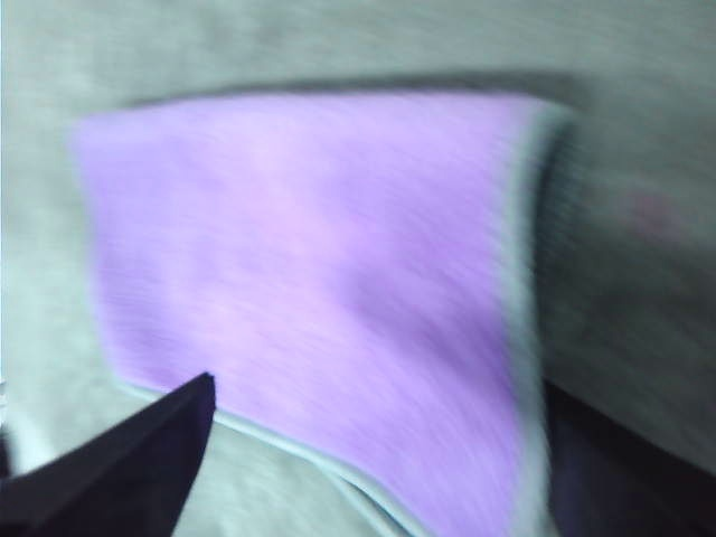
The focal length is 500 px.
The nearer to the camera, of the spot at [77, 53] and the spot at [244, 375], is the spot at [244, 375].
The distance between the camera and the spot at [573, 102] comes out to eleven centimetres.
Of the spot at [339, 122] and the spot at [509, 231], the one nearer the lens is the spot at [509, 231].
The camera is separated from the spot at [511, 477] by eleven centimetres.
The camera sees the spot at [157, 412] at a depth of ten centimetres.
